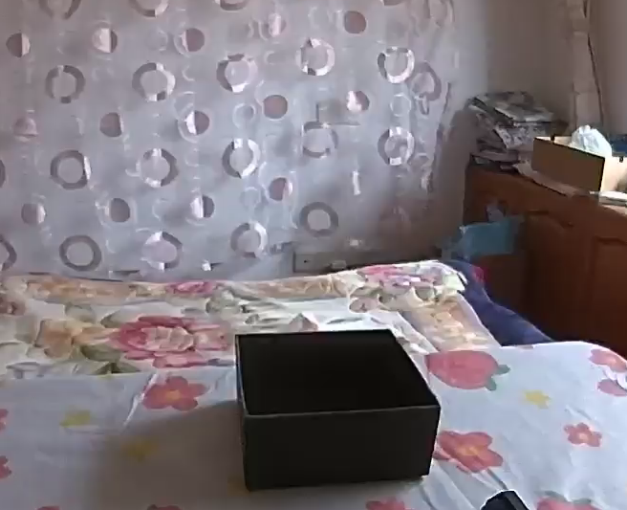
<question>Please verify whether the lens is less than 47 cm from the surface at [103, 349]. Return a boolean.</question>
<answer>False</answer>
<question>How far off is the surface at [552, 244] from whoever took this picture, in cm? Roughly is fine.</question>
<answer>193 cm.</answer>
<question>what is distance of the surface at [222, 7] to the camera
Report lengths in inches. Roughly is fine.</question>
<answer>79 in.</answer>
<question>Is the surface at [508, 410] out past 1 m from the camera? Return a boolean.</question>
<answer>False</answer>
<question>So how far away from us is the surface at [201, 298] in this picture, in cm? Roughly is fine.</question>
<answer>146 cm.</answer>
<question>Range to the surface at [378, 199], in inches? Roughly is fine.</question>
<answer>92 in.</answer>
